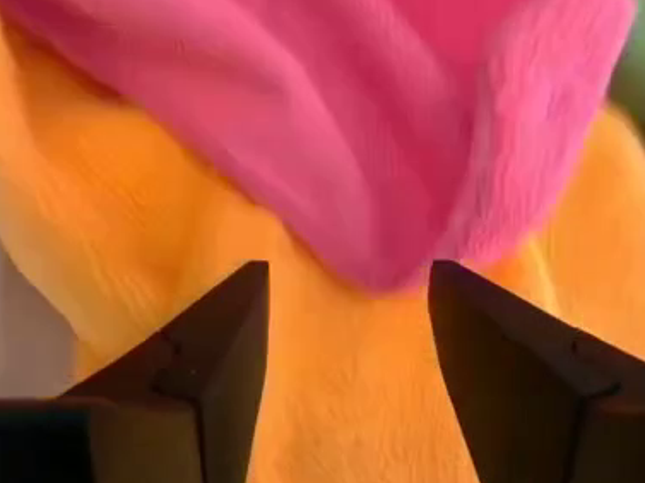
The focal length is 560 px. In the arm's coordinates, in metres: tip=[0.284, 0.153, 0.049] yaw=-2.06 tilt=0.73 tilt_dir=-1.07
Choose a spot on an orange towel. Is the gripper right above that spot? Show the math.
Orange towel: pixel (327, 374)
Spot straight below the gripper: (298, 287)
Gap right in the picture: about 0.005 m
Gap up in the picture: about -0.019 m
Picture right, in the arm's axes = (cos(yaw), sin(yaw)) = (cos(-2.06), sin(-2.06)) = (-0.470, -0.883)
Picture up, in the arm's axes = (-sin(yaw), cos(yaw)) = (0.883, -0.470)
Move = gap right * picture right + gap up * picture up = 0.005 * (-0.470, -0.883) + (-0.019) * (0.883, -0.470) = (-0.019, 0.005) m
Target = tip + move = (0.284, 0.153) + (-0.019, 0.005) = (0.265, 0.158) m
Length of the move = sqrt((-0.019)^2 + 0.005^2) = 0.01965 m
Lined up (within 0.02 m)? 0.01965 < 0.02, so yes
